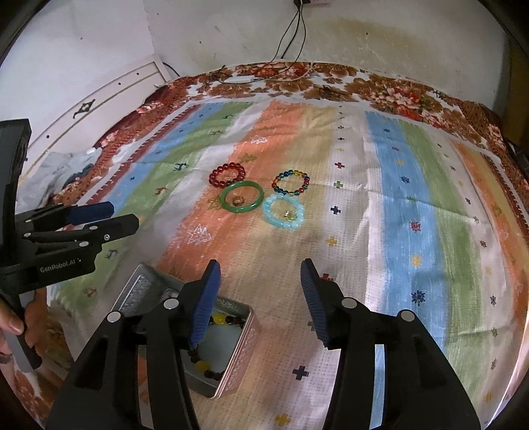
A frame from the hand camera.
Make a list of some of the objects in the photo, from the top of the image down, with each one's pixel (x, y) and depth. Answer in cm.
- red bead bracelet: [241, 176], 37.9 cm
- light blue bead bracelet: [294, 219], 30.0 cm
- multicolored bead bracelet: [203, 366], 17.1 cm

